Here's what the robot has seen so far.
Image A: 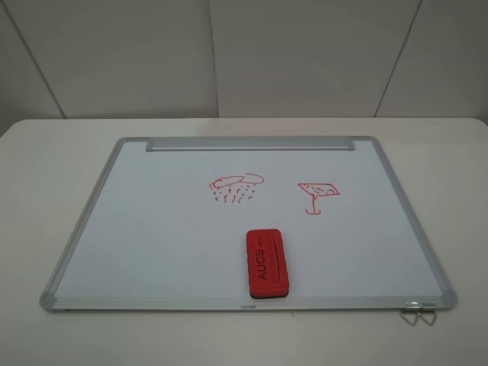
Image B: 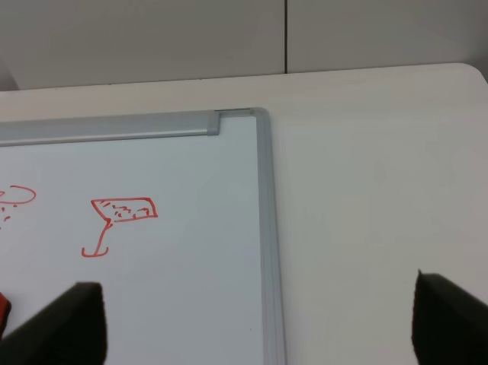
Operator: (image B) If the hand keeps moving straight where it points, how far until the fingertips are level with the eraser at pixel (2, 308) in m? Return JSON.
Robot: {"estimate_m": 0.254}
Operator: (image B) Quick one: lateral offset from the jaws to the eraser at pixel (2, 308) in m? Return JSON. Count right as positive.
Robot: {"right_m": -0.214}
